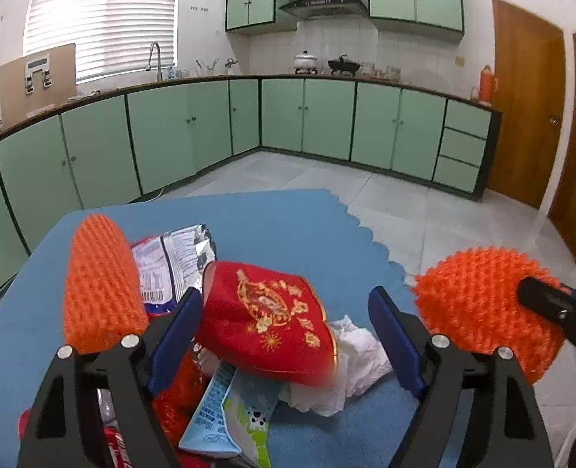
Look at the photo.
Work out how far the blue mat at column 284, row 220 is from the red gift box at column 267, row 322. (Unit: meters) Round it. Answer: Straight line: 0.24 m.
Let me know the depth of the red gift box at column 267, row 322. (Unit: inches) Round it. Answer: 5 in, roughly.
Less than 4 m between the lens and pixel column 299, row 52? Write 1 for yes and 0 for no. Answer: 1
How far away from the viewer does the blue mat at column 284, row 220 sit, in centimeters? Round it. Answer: That's 35 cm.
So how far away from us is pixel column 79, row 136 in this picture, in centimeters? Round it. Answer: It's 93 cm away.
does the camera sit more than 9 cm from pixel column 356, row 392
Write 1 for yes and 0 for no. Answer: 1
